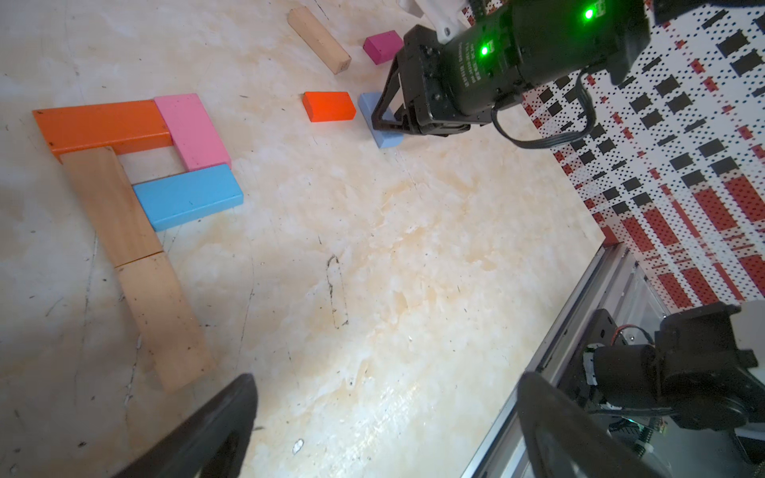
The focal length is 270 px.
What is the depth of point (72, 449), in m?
0.135
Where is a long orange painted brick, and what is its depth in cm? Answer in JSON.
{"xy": [102, 124], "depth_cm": 17.6}
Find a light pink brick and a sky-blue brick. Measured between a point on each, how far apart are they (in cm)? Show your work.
Light pink brick: pixel (193, 130), depth ≈ 20.1 cm
Sky-blue brick: pixel (187, 197), depth ≈ 18.5 cm
Offset in the image plane ≈ 5.0 cm
Depth offset = 20.1 - 18.5 = 1.6 cm
Total distance = √(offset in the image plane² + depth offset²) = √(5.0² + 1.6²) = 5.2 cm
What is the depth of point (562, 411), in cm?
7.2
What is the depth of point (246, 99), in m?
0.248
